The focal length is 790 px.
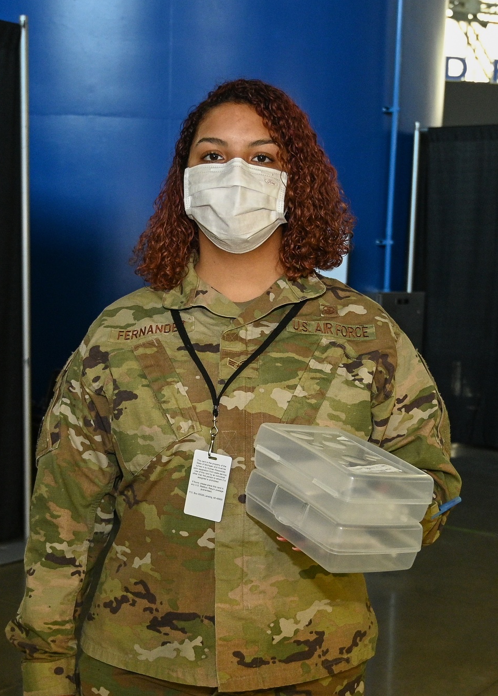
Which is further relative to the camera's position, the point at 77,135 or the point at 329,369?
the point at 77,135

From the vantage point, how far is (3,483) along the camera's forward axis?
364cm

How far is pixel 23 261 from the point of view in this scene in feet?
11.6

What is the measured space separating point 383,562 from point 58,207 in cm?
372

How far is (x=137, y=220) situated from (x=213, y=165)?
3218mm

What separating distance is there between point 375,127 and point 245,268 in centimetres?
451

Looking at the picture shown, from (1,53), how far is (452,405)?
432 centimetres

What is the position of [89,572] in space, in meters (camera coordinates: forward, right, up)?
(1.34, -0.27, -0.38)

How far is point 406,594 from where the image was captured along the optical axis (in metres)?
3.45

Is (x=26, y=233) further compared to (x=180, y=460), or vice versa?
(x=26, y=233)

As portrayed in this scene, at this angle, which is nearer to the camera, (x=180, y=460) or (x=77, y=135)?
(x=180, y=460)

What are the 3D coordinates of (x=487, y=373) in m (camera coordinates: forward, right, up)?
(6.19, 1.87, -0.20)

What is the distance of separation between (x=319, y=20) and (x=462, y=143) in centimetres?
177

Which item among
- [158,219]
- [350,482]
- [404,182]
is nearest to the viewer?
[350,482]

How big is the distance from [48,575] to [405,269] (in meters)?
5.41

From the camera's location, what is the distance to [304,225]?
1.45 meters

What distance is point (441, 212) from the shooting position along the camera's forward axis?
6.29 meters

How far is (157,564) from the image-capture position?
123 centimetres

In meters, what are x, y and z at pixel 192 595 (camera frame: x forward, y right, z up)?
(1.22, -0.09, -0.38)

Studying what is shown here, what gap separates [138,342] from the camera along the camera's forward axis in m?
1.31

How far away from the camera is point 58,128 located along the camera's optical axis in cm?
441

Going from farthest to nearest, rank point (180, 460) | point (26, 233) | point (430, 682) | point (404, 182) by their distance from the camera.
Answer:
point (404, 182) > point (26, 233) > point (430, 682) > point (180, 460)

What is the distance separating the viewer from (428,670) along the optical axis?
2.79m
